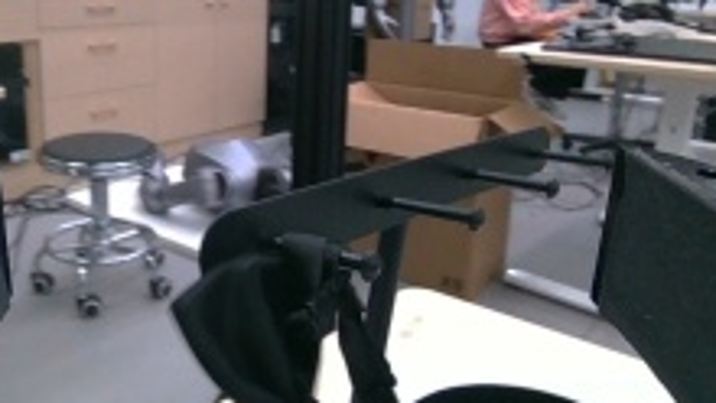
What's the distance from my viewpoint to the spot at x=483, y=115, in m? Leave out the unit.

2.030

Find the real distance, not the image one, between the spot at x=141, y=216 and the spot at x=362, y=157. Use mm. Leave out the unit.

795

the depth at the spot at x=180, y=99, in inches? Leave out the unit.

121.8

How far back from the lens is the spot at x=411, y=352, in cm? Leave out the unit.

53.5

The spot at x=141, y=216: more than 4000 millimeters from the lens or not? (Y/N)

N

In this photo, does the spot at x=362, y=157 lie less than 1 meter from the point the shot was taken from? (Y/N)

N

